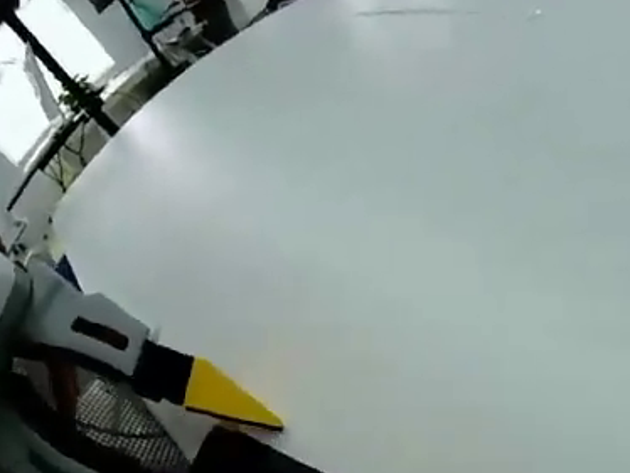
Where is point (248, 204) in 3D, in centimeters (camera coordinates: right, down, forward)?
(-5.2, -2.6, 27.6)

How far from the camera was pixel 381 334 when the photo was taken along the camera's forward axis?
163mm

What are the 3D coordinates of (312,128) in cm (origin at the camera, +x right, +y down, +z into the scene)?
(-0.4, -9.8, 31.1)

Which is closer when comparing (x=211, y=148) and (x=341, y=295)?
(x=341, y=295)

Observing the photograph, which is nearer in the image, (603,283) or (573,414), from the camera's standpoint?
(573,414)

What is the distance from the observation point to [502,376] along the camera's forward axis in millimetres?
126

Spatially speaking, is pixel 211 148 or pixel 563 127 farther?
pixel 211 148

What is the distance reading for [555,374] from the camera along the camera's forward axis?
0.379ft

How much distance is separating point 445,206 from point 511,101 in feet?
0.420

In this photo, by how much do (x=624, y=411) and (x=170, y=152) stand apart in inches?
19.94

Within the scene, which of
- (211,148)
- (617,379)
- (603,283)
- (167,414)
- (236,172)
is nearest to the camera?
(617,379)

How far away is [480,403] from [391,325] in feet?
0.187

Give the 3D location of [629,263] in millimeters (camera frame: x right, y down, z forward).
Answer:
(156, 2, 128)

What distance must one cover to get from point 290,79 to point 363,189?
261mm

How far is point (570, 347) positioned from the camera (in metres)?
0.119

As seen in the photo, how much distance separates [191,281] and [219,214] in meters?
0.063

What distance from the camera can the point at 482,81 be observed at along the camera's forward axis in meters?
0.269

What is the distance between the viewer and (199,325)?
21.8cm

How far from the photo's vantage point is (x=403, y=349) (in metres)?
0.153

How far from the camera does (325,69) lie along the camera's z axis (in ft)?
1.305

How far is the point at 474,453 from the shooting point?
11.1 centimetres

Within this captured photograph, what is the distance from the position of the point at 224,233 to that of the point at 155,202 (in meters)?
0.148

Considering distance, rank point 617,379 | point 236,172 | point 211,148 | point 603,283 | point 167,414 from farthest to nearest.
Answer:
point 211,148
point 236,172
point 167,414
point 603,283
point 617,379
